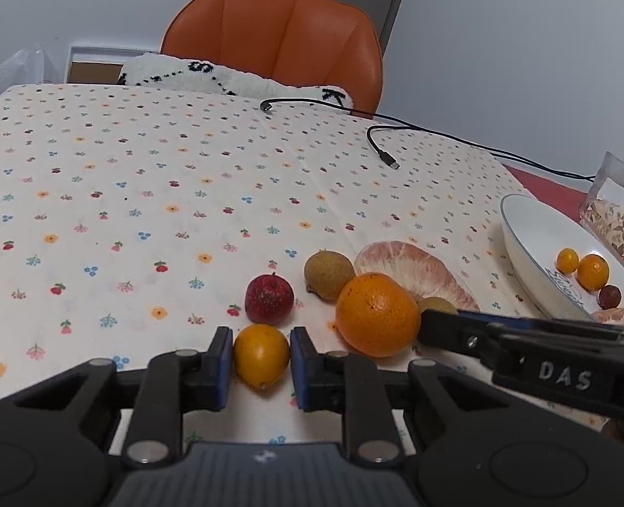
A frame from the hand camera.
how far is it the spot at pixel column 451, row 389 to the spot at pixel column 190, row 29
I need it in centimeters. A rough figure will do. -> 84 centimetres
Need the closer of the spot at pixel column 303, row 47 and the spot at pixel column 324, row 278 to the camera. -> The spot at pixel column 324, row 278
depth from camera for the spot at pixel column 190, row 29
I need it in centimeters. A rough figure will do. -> 70 centimetres
